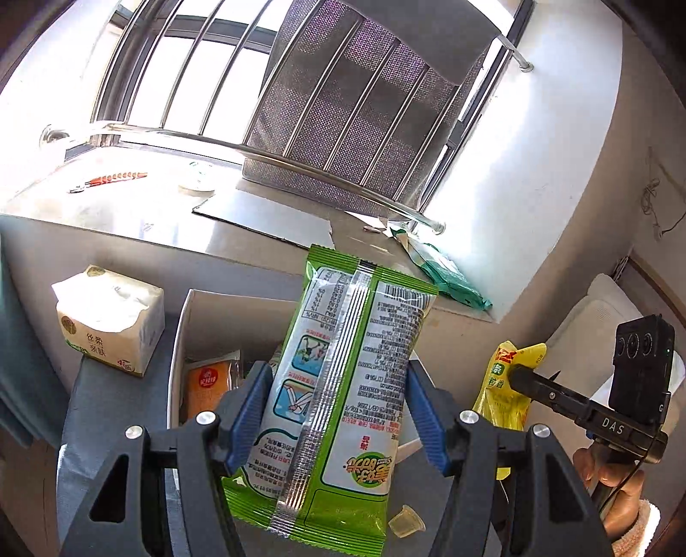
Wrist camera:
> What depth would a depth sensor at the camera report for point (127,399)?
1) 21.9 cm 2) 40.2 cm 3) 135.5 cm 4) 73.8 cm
1
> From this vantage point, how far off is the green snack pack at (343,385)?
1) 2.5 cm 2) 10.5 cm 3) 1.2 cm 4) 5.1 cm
2
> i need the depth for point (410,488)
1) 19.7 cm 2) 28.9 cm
2
